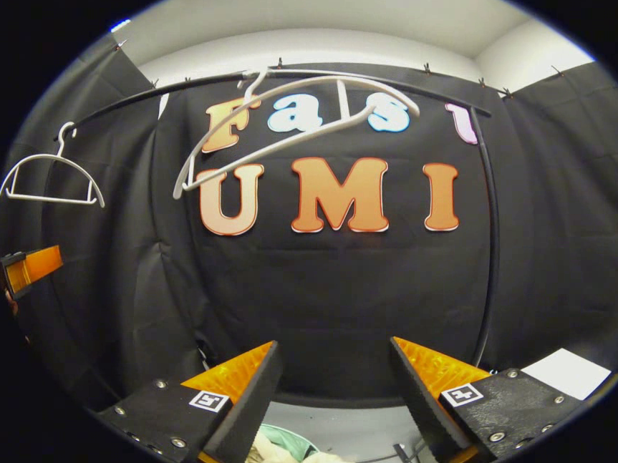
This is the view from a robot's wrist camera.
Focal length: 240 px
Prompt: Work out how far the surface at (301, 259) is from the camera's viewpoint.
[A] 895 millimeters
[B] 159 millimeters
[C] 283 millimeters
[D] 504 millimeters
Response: A

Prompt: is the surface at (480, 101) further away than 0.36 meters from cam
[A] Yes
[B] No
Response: A

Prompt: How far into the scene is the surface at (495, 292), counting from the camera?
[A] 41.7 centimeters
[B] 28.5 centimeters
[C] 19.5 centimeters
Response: B

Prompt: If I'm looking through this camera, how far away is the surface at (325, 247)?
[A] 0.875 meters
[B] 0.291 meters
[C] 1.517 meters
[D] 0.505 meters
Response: A

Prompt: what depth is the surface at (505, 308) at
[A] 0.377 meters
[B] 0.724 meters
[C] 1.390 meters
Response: B

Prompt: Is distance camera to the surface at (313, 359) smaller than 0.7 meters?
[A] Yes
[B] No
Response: B

